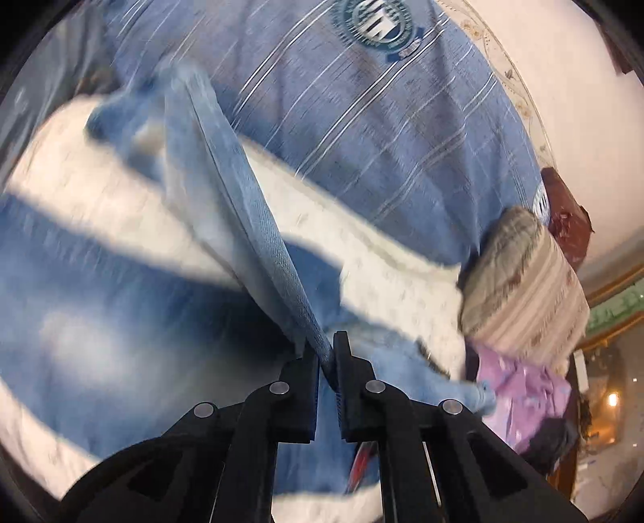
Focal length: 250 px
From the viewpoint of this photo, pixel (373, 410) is 6.9 cm away.
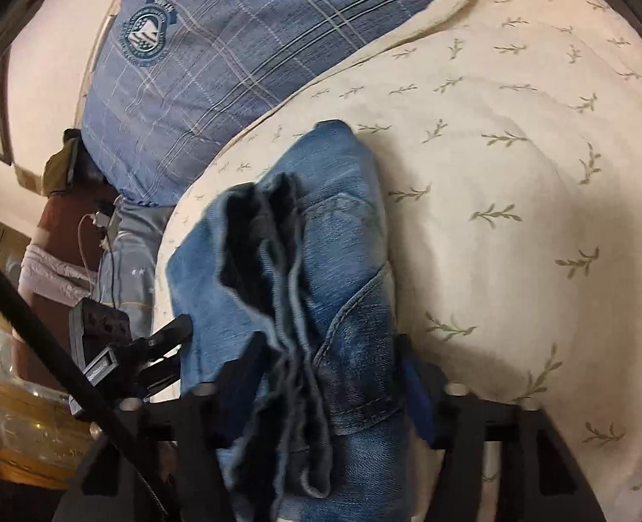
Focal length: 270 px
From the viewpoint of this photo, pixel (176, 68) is 32.0 cm away.
